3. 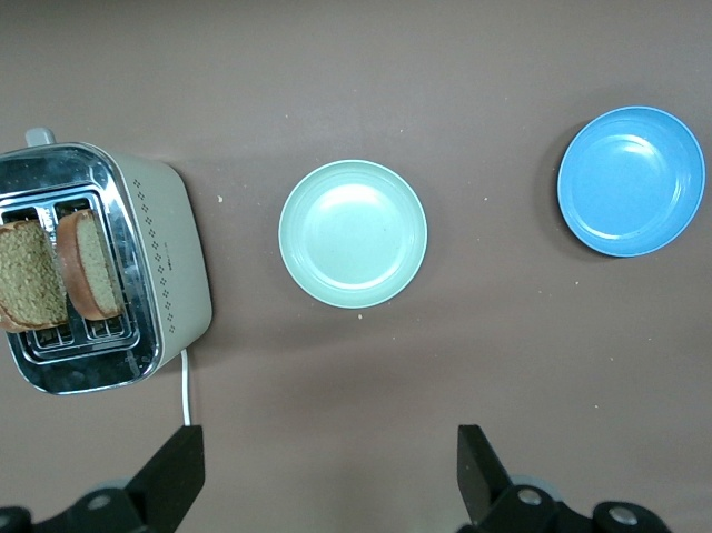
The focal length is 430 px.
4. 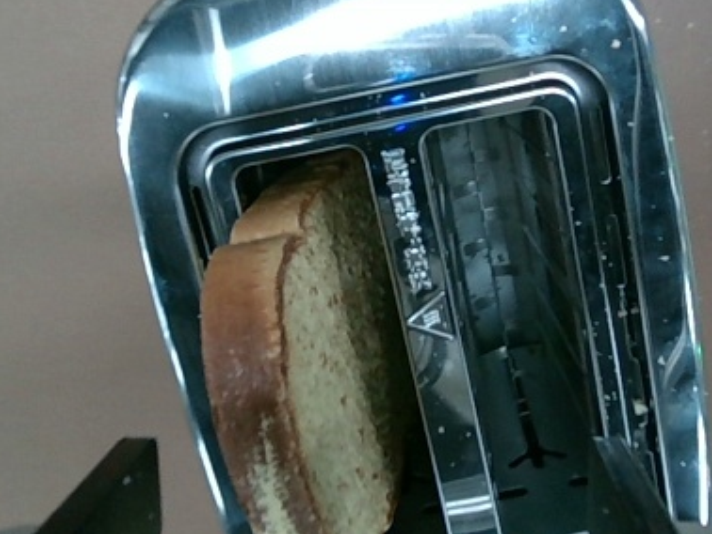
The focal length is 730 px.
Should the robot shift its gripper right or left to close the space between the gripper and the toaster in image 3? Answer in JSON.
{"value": "left"}
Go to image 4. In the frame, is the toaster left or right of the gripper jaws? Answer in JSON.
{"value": "right"}
